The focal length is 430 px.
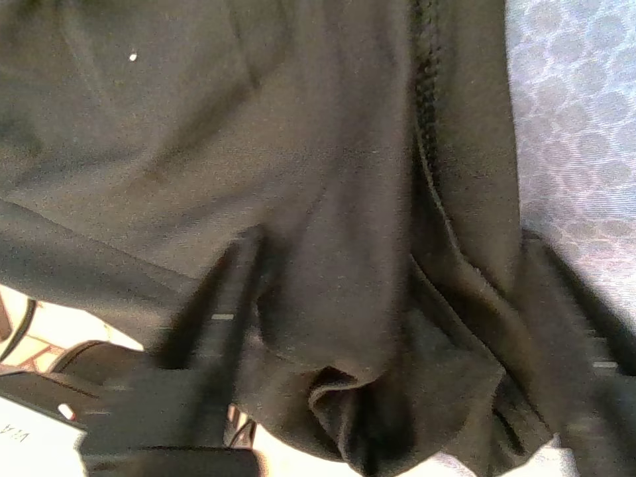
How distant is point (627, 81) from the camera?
0.282ft

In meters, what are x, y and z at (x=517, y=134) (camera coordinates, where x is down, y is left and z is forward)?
(-0.025, -0.048, 0.100)

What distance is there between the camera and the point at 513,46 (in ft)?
0.31

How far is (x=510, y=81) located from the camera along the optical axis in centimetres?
9.6

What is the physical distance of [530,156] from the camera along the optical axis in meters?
0.10

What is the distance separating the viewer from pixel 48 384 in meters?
0.47

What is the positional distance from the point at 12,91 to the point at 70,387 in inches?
17.33

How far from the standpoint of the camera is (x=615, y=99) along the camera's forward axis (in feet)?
0.29

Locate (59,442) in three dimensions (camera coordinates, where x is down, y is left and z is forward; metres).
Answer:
(0.181, 0.228, 0.396)

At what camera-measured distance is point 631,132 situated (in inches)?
3.52

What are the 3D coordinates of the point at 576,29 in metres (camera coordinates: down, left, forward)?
(-0.044, -0.055, 0.086)

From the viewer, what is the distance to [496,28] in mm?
92

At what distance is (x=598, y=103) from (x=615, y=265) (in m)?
0.04

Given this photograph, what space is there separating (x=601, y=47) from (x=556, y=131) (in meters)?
0.02

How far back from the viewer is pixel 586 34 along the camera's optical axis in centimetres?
8.6
